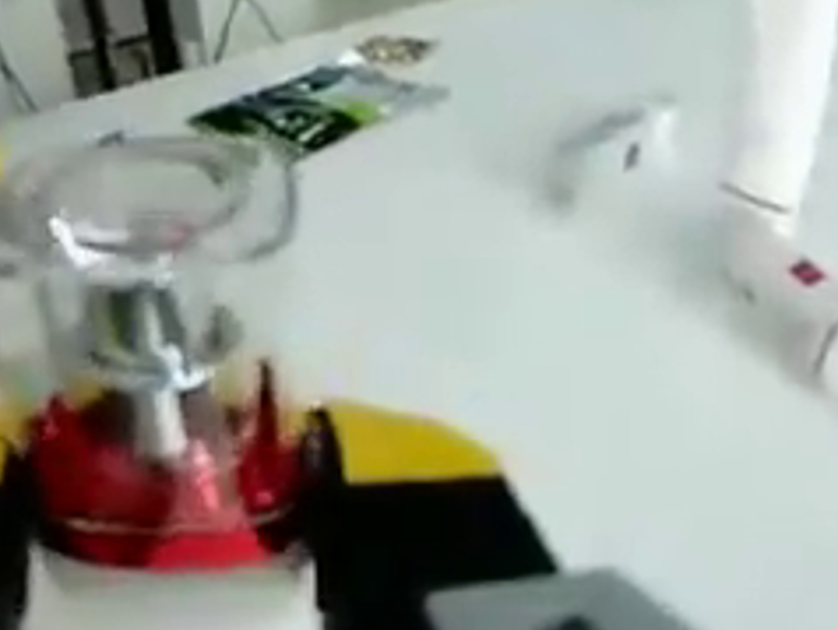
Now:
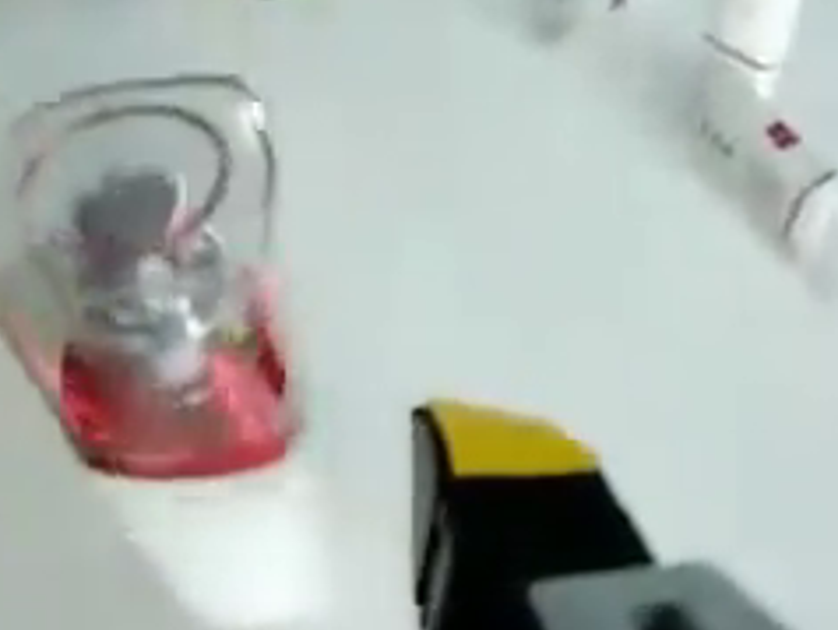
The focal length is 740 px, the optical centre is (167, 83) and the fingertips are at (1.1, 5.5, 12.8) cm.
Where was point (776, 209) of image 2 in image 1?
[805, 349]
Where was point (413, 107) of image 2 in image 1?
[417, 273]
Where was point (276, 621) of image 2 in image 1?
out of view
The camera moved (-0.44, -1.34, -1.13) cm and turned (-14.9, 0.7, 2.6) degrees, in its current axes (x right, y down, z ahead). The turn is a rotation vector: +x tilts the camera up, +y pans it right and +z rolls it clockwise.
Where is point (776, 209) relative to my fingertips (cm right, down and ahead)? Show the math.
Match in image 1: (805, 349)
Lens distortion: too large to triangulate
Depth ≈ 22.1 cm
Right of the camera ≈ 24.7 cm
Down from the camera ≈ 5.1 cm
Offset = (right, down, depth) - fingertips = (24.7, 5.1, 22.1) - (1.1, 5.5, 12.8) = (23.6, -0.4, 9.3) cm
Between the fingers? no
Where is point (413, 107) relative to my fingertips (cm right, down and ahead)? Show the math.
Match in image 1: (417, 273)
Lens distortion: too large to triangulate
Depth ≈ 34.3 cm
Right of the camera ≈ 11.9 cm
Down from the camera ≈ 1.1 cm
Offset = (right, down, depth) - fingertips = (11.9, 1.1, 34.3) - (1.1, 5.5, 12.8) = (10.8, -4.4, 21.5) cm
Between the fingers? no
